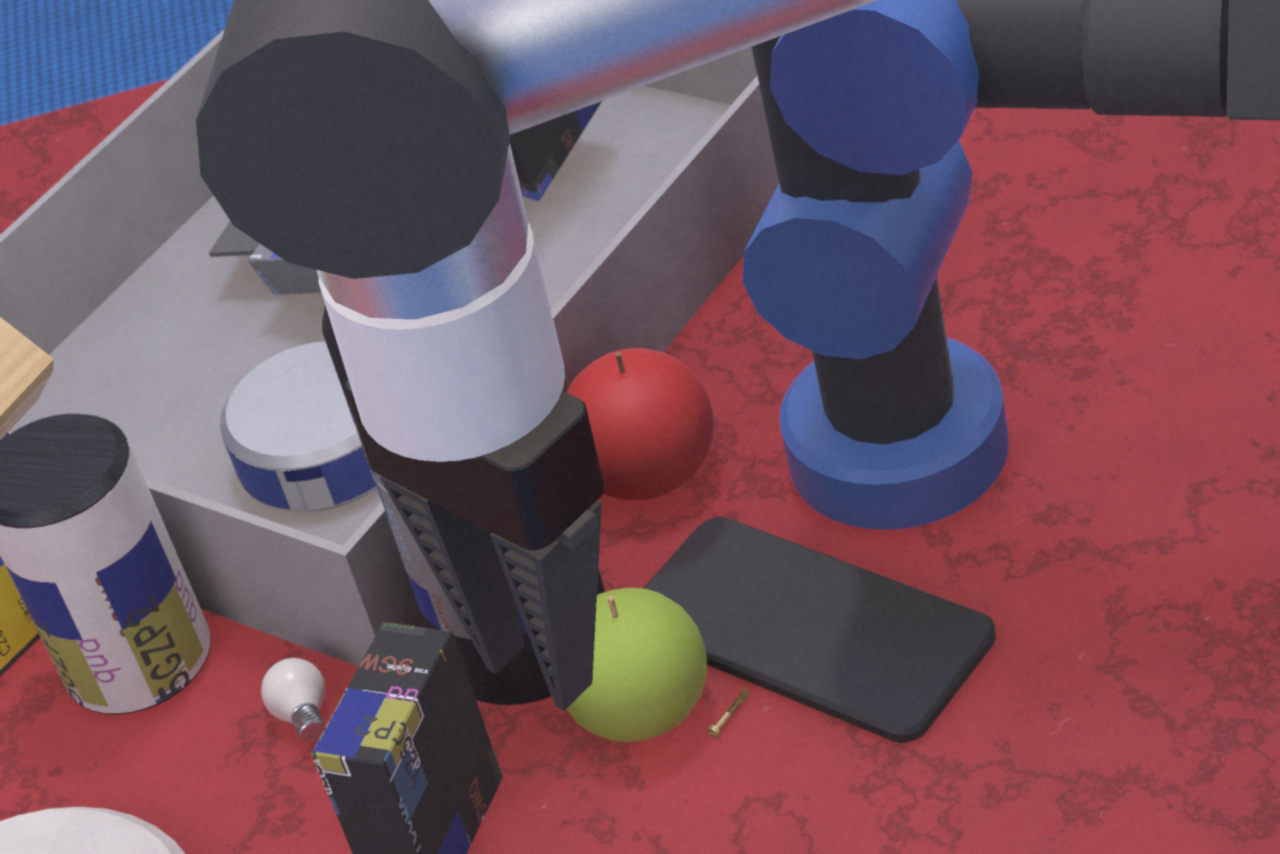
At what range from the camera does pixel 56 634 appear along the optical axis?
44.83 inches

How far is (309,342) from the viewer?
133.2 cm

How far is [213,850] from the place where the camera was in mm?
1106

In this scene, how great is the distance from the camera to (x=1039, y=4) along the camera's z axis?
0.954 metres

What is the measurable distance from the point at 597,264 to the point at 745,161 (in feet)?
0.400

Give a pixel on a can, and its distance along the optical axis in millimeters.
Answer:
[97,565], 1111 millimeters

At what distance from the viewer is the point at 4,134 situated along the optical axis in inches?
60.07

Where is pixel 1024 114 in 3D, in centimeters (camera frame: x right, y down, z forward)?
(19.1, -15.5, 136.1)

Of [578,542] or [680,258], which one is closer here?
[578,542]

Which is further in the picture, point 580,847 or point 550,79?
point 580,847

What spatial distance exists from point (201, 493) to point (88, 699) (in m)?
0.135

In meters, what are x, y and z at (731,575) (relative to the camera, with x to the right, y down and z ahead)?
(0.039, 0.063, 1.152)

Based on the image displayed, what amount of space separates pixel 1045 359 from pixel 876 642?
7.36 inches

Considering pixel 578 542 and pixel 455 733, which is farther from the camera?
pixel 455 733

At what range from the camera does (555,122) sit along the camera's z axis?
1.343 metres

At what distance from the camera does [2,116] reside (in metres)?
3.241

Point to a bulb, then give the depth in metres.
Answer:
[296,696], 1.131 metres

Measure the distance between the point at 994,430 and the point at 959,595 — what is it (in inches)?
2.96

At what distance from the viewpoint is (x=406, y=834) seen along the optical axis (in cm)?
103.0
